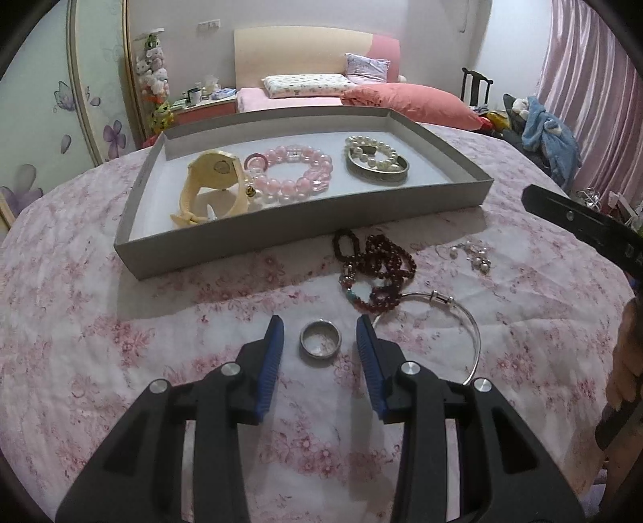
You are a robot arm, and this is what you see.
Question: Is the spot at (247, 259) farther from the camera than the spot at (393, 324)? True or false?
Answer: true

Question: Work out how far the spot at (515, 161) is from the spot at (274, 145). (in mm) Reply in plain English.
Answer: Between the spot at (515, 161) and the spot at (274, 145), the distance is 474 mm.

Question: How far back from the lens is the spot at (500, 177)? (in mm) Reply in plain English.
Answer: The camera's distance to the spot at (500, 177) comes out to 287 mm.

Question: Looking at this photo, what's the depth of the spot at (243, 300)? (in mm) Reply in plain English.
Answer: By my estimate, the spot at (243, 300) is 138 mm from the camera.

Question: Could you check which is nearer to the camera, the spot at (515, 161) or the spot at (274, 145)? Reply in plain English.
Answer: Of the spot at (515, 161) and the spot at (274, 145), the shallower in depth is the spot at (274, 145).

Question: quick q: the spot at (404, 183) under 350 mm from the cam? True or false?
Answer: true

